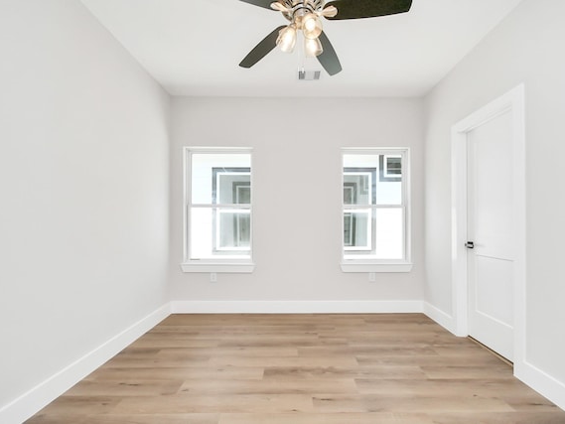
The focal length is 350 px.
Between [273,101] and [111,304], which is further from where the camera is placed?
[273,101]

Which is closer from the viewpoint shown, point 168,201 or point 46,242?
point 46,242

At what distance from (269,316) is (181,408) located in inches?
82.9

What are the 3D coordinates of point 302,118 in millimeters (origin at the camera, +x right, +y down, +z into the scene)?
(250, -1153, 4361)

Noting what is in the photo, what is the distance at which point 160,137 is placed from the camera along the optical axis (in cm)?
406

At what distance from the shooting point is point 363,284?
14.2 ft

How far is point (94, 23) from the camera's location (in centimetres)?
272

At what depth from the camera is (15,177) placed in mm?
1967

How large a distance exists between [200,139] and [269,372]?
9.54ft

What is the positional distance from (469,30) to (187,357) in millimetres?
3517

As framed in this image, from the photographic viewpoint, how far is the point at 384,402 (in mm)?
2145

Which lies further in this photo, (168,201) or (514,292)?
(168,201)

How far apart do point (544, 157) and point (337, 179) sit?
2366 mm

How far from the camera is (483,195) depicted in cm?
312

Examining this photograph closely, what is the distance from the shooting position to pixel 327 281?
432 cm

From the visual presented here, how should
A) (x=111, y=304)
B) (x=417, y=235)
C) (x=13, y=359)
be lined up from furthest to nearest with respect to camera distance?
(x=417, y=235) > (x=111, y=304) > (x=13, y=359)

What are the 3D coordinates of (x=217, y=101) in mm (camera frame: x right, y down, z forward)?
(-790, -1358, 4392)

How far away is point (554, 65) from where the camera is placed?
6.94ft

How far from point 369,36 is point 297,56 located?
683 millimetres

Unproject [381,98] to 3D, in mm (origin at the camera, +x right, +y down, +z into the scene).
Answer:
(1236, -1405, 4339)

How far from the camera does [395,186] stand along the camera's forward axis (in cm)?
447

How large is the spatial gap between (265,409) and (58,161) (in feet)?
6.58

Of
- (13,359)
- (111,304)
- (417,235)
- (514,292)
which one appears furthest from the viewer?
(417,235)
